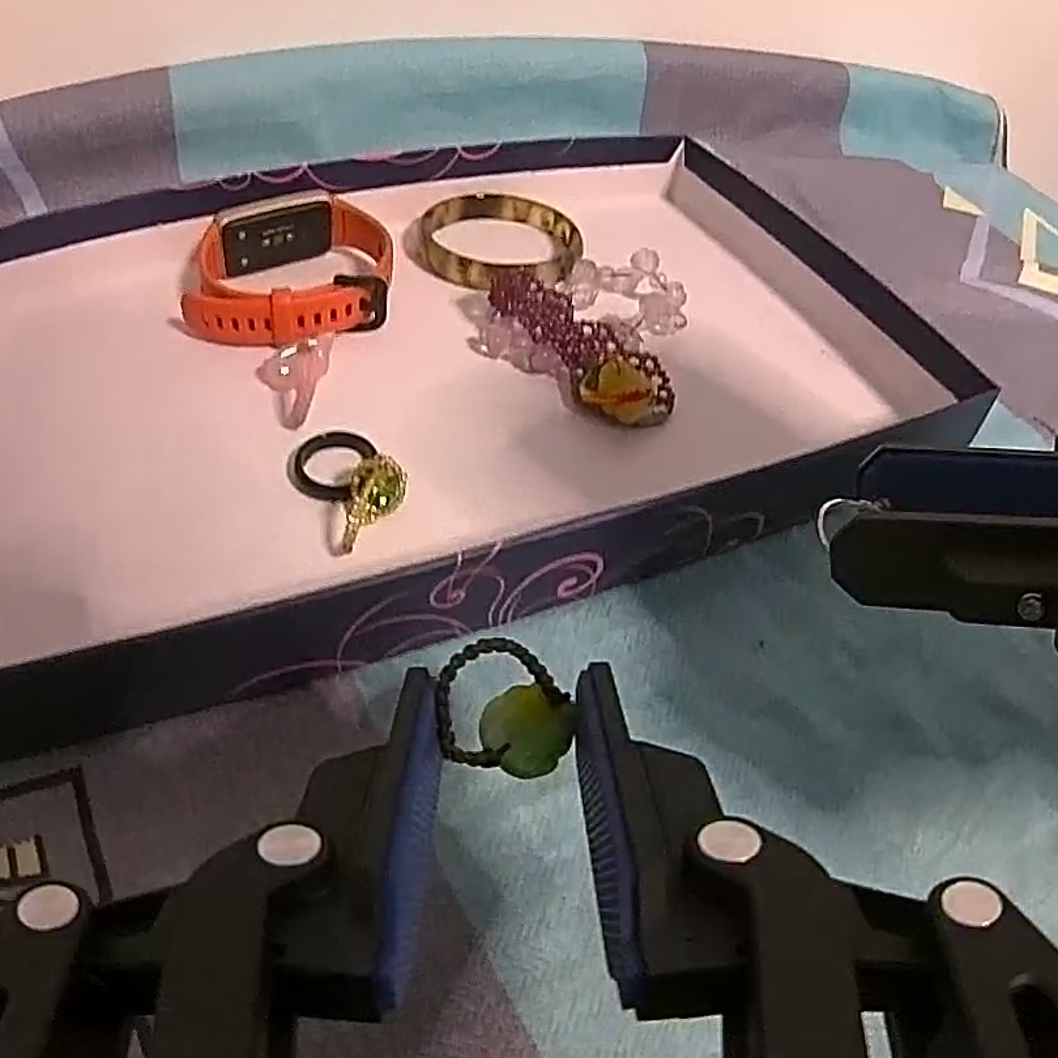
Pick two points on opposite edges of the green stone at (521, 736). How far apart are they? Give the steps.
Actual size ≈ 1.4 cm
Opposite edges: (502, 771), (545, 695)
Size in the image = √((545 - 502)² + (771 - 695)²) = 87 px
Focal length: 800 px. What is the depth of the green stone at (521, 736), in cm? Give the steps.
Distance from the camera = focal length × actual size / size in the image = 800 × 1.4 / 87 = 12.9 cm
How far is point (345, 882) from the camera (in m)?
0.08
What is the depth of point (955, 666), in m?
0.18
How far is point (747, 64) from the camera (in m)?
0.43
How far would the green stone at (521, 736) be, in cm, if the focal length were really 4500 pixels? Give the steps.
Distance from the camera = focal length × actual size / size in the image = 4500 × 1.4 / 87 = 72.4 cm
